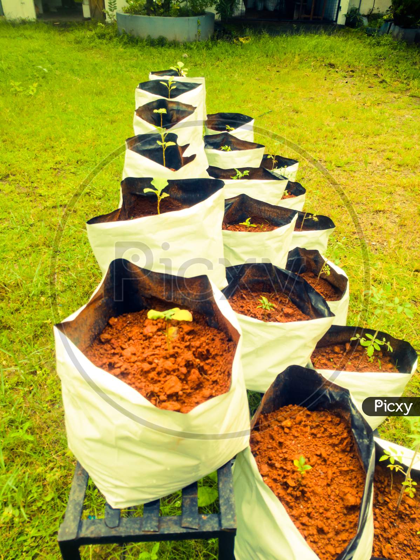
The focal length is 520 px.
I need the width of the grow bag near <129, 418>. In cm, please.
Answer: about 23.6cm
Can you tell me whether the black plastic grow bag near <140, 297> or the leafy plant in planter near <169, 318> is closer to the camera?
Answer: the leafy plant in planter
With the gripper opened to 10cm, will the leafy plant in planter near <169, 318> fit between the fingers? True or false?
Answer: true
